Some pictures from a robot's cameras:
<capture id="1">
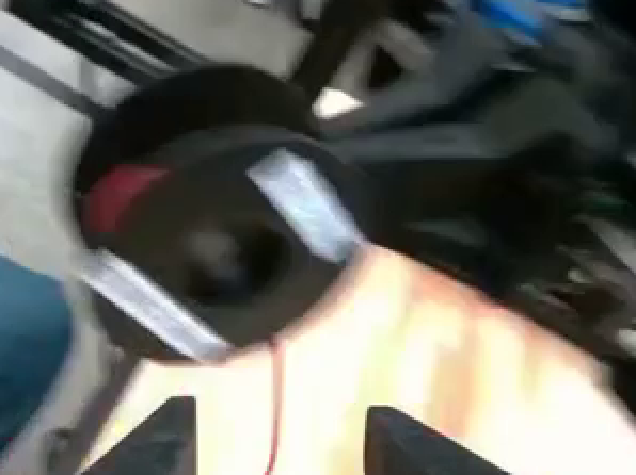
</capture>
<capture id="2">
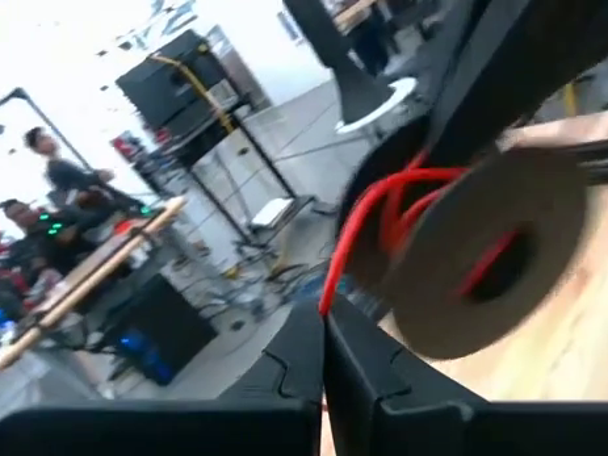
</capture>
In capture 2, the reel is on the right.
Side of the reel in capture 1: left.
